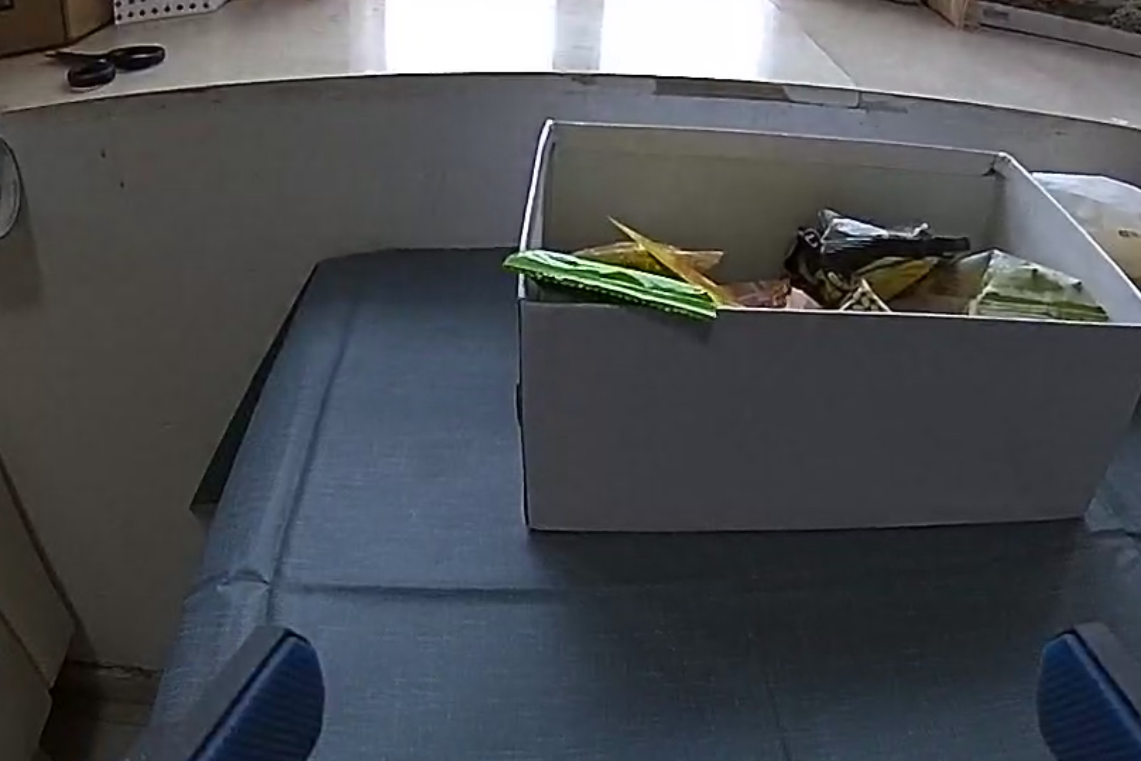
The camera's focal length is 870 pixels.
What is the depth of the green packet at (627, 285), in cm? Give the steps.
Real size: about 8.4 cm
Edges: (505, 261), (720, 304)
Size in the image = sqrt((720 - 505)^2 + (304 - 261)^2) = 219 px
Distance from the camera = focal length * real size / size in the image = 870 * 8.4 / 219 = 33.4 cm
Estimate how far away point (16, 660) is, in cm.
63.6
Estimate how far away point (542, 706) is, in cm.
31.2
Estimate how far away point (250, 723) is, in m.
0.088
